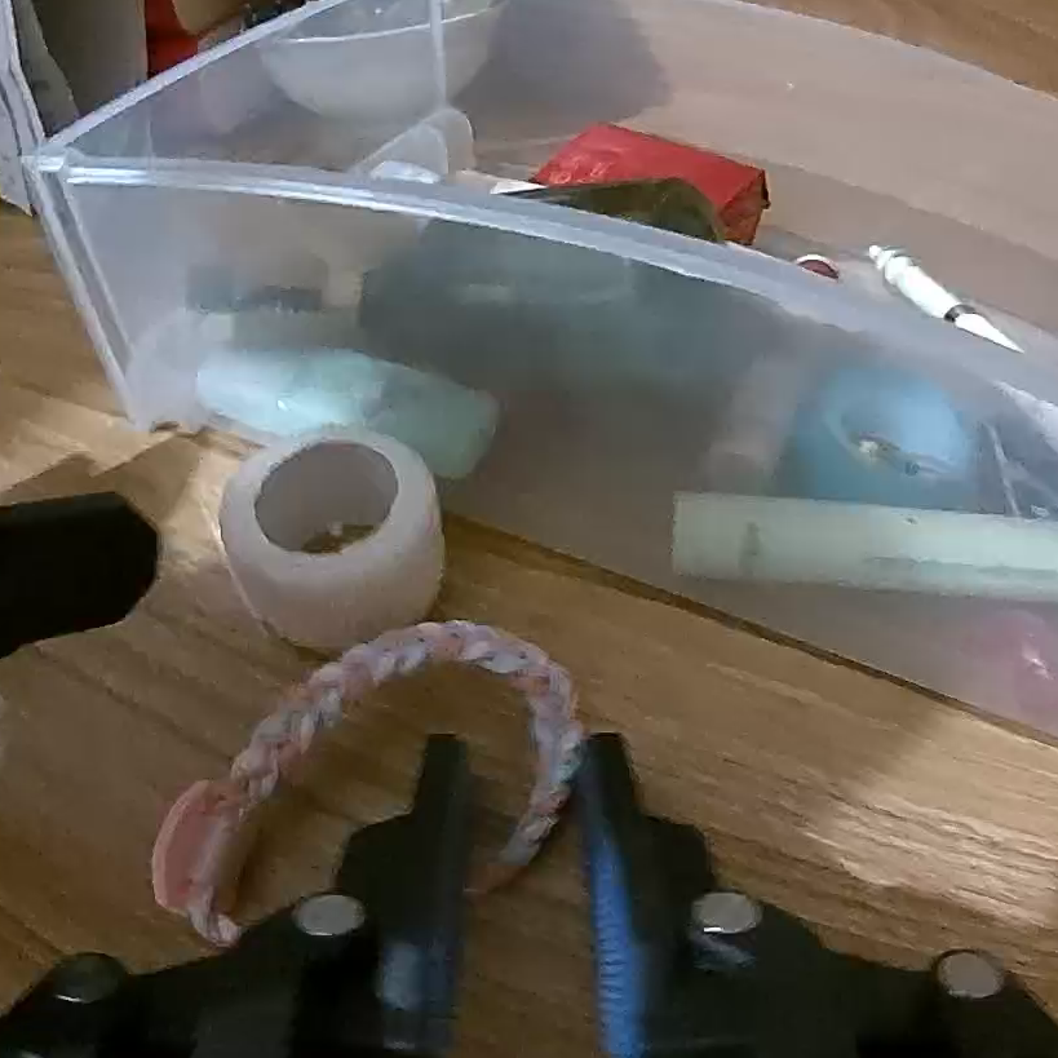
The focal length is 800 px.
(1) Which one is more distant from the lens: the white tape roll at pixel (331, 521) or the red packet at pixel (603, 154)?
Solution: red packet
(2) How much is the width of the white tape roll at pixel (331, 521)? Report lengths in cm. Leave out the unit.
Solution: 4
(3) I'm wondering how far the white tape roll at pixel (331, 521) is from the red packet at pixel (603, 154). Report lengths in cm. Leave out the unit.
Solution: 13
